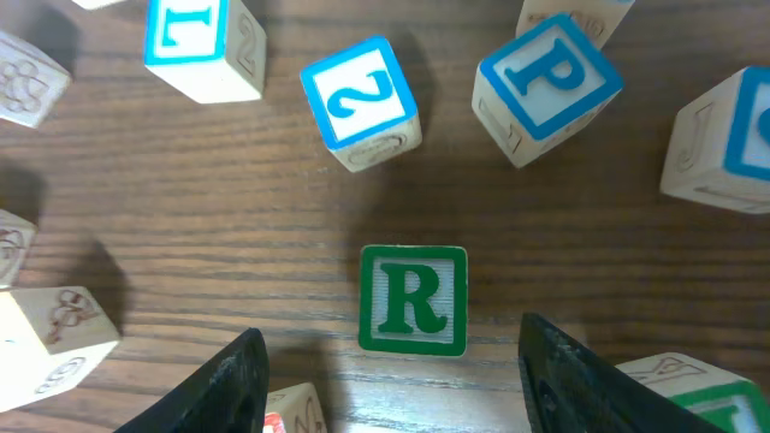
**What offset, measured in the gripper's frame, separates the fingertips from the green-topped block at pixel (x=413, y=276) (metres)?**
Head 0.009 metres right, 0.010 metres up and 0.020 metres forward.

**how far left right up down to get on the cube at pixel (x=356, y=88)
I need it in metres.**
Shift 0.008 metres left and 0.057 metres up.

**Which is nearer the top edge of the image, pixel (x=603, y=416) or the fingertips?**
The fingertips are nearer the top of the image than pixel (x=603, y=416).

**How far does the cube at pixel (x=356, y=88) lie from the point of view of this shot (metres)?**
Close to 0.120 metres.

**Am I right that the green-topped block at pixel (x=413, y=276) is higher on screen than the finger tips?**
Yes.

